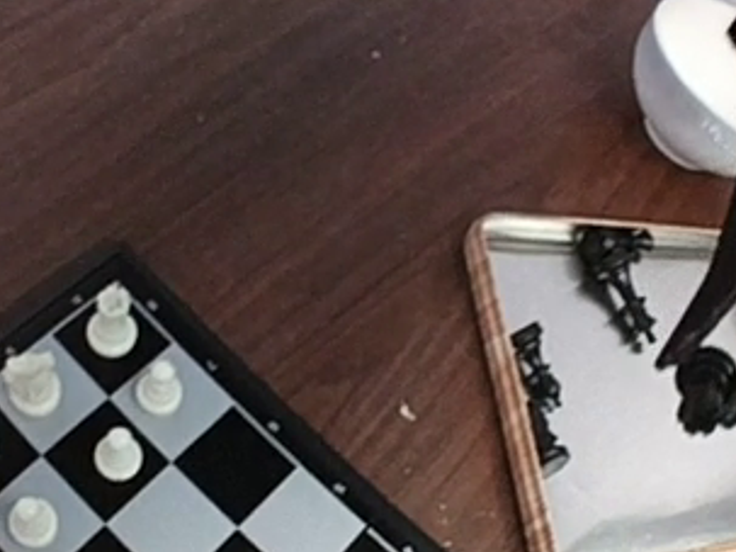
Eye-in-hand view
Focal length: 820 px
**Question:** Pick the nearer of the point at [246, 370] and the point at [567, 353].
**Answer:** The point at [246, 370]

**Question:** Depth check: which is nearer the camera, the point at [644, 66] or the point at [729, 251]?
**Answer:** The point at [729, 251]

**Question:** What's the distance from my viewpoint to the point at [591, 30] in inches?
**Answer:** Around 19.5in

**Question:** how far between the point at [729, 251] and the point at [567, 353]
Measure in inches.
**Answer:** Around 7.1in

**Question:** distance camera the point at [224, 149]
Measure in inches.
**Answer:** Around 14.2in

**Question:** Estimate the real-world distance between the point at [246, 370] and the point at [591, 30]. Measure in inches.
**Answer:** Around 13.1in

